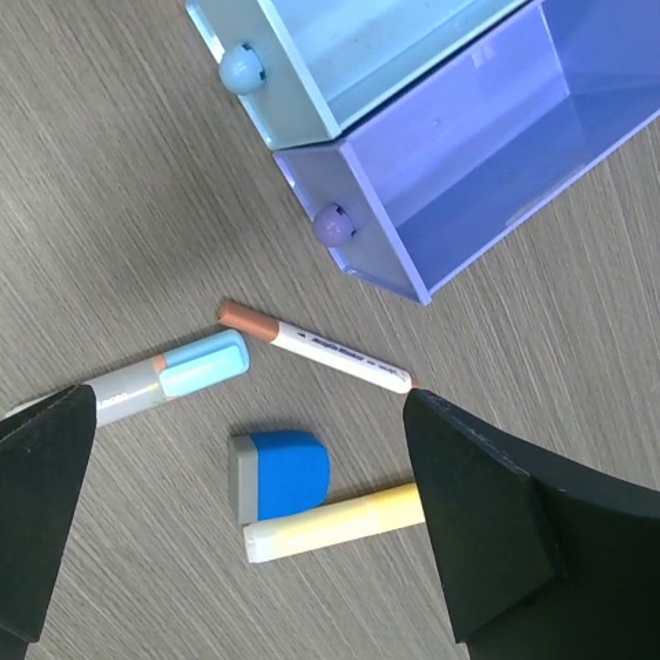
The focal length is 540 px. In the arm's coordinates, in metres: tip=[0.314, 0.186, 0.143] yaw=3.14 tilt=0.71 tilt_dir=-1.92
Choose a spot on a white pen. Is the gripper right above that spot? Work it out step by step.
White pen: at (234, 315)
Spot straight below the gripper: (179, 314)
Offset right in the image ≈ 0.025 m
Offset up in the image ≈ -0.001 m
Image right, in the arm's axes = (cos(yaw), sin(yaw)) = (cos(3.14), sin(3.14)) = (-1.000, 0.002)
Image up, in the arm's axes = (-sin(yaw), cos(yaw)) = (-0.002, -1.000)
Move = offset right * image right + offset up * image up = 0.025 * (-1.000, 0.002) + (-0.001) * (-0.002, -1.000) = (-0.025, 0.001) m
New position = tip + move = (0.314, 0.186) + (-0.025, 0.001) = (0.289, 0.187) m
Distance to move = sqrt((-0.025)^2 + 0.001^2) = 0.025 m
Lined up (within 0.02 m)? 0.025 >= 0.02, so no
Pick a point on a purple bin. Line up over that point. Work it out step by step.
Purple bin: at (409, 198)
Spot straight below the gripper: (179, 314)
Offset right in the image ≈ 0.122 m
Offset up in the image ≈ 0.057 m
Image right, in the arm's axes = (cos(yaw), sin(yaw)) = (cos(3.14), sin(3.14)) = (-1.000, 0.002)
Image up, in the arm's axes = (-sin(yaw), cos(yaw)) = (-0.002, -1.000)
Move = offset right * image right + offset up * image up = 0.122 * (-1.000, 0.002) + 0.057 * (-0.002, -1.000) = (-0.122, -0.057) m
New position = tip + move = (0.314, 0.186) + (-0.122, -0.057) = (0.192, 0.129) m
Distance to move = sqrt((-0.122)^2 + (-0.057)^2) = 0.135 m
Lined up before moving (within 0.02 m)? 0.135 >= 0.02, so no
